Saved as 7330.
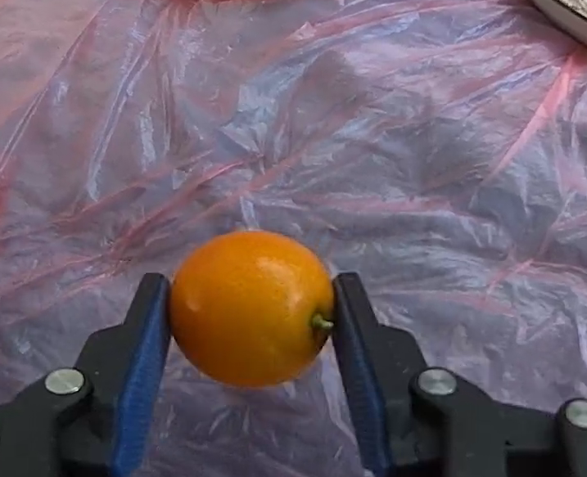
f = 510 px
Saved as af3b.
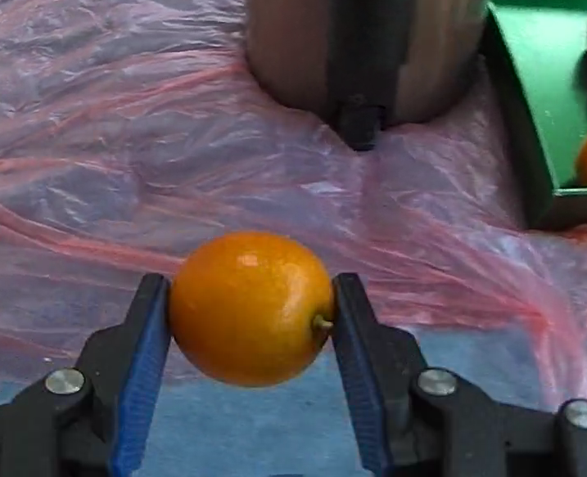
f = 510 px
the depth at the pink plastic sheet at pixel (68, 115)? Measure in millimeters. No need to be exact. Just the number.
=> 262
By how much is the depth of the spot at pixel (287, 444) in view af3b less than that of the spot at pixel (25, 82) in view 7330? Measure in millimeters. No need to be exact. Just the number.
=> 37
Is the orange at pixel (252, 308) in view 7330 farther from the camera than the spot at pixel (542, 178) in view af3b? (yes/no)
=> no
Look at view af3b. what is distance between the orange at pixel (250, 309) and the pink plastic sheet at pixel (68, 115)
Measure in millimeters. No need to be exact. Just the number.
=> 214
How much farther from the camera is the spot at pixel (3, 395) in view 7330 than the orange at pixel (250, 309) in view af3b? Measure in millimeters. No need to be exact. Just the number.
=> 39
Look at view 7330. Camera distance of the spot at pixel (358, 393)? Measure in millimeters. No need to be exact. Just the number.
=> 92
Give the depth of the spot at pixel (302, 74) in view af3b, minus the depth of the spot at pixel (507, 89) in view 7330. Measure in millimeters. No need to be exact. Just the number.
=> 50
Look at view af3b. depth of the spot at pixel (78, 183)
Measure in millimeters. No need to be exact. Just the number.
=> 237
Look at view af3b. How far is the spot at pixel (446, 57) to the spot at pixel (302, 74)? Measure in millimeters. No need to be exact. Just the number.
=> 73
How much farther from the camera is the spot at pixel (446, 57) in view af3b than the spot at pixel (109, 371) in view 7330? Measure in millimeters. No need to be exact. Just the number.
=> 146
